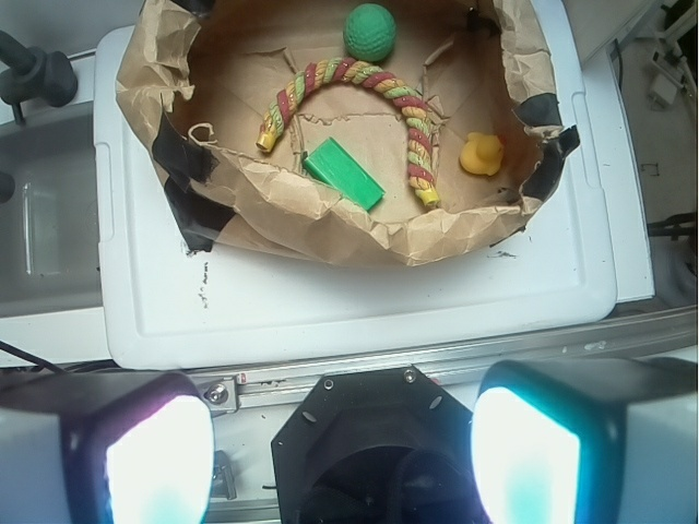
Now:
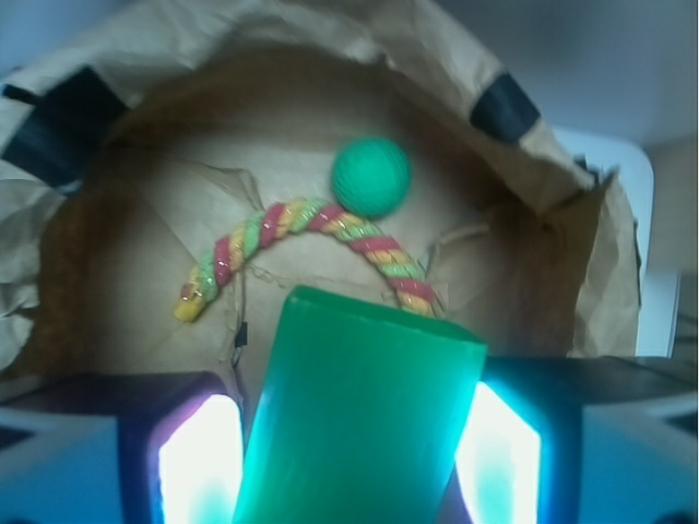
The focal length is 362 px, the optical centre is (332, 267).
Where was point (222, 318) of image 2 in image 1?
[289, 149]
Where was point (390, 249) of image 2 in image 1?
[393, 78]
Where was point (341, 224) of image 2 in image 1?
[356, 69]
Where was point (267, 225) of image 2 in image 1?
[308, 75]
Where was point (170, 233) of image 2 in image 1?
[243, 103]
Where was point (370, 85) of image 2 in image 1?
out of view
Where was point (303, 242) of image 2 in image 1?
[333, 91]
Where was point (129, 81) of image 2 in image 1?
out of view
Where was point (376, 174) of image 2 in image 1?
[371, 23]
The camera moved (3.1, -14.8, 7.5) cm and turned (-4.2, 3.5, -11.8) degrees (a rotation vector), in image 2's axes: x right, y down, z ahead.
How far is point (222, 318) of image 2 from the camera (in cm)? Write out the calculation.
In image 1: (289, 149)
Lens distortion: small
Without the rotation = (289, 149) rotated by (4.2, -3.5, 11.8) degrees = (294, 109)
Shift in y = 109 − 318 = -209 px
Pixels from centre = 109 − 267 = -158 px
Depth = (focal length × move down − pixels from centre × move ahead) / shift = (362 × (-14.8) − (-158) × 7.5) / (-209) = (-5357.6 − (-1185)) / (-209) = -4172.6 / (-209) = 20.0 cm
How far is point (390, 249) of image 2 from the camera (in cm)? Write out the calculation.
In image 1: (393, 78)
Lens distortion: small
Without the rotation = (393, 78) rotated by (4.2, -3.5, 11.8) degrees = (414, 61)
Shift in y = 61 − 249 = -188 px
Pixels from centre = 61 − 267 = -206 px
Depth = (focal length × move down − pixels from centre × move ahead) / shift = (362 × (-14.8) − (-206) × 7.5) / (-188) = (-5357.6 − (-1545)) / (-188) = -3812.6 / (-188) = 20.3 cm
